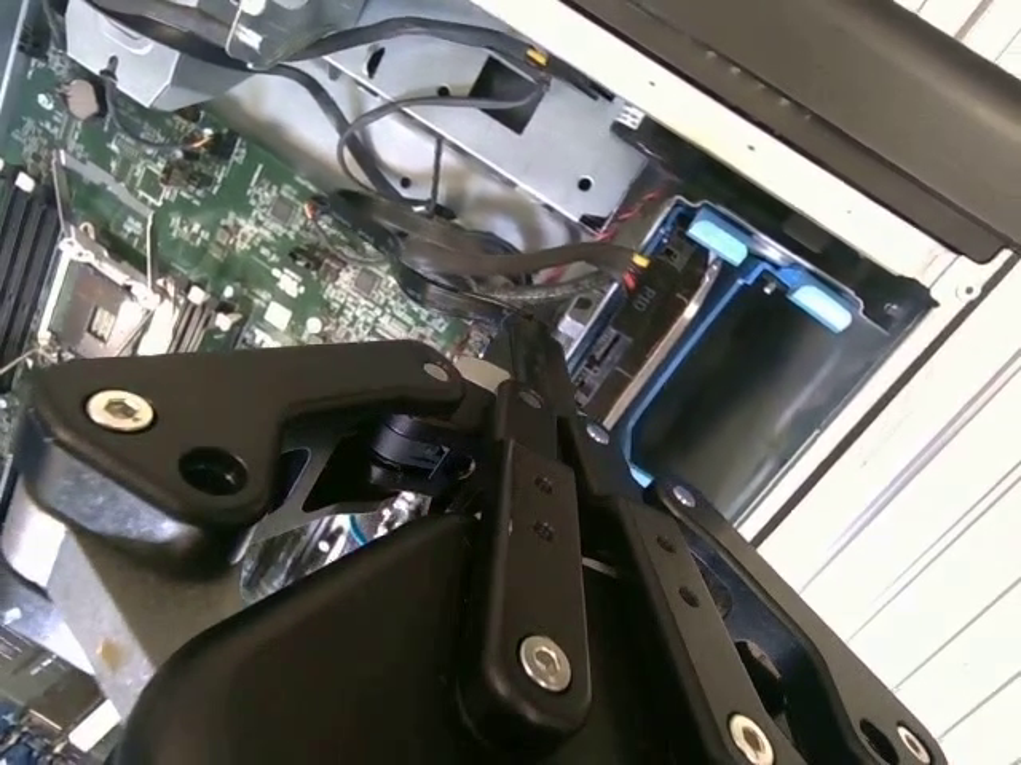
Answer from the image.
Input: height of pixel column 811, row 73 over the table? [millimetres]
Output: 161 mm.
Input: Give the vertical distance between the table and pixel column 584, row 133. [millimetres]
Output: 89 mm.
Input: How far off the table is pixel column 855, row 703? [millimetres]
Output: 248 mm.
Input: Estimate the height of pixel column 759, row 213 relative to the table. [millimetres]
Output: 144 mm.
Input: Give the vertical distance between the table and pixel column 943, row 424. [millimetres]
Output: 0 mm.
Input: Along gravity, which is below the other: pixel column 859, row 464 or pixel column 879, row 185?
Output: Pixel column 859, row 464.
